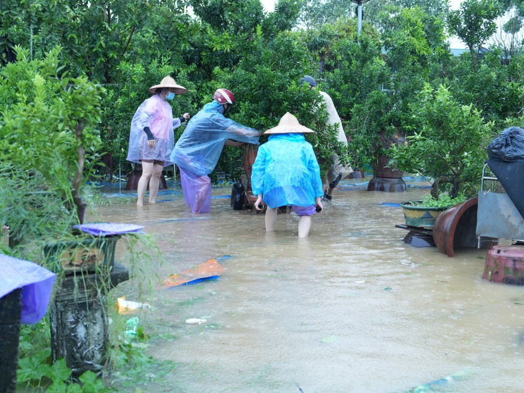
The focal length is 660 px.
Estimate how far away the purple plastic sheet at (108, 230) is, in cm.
318.9
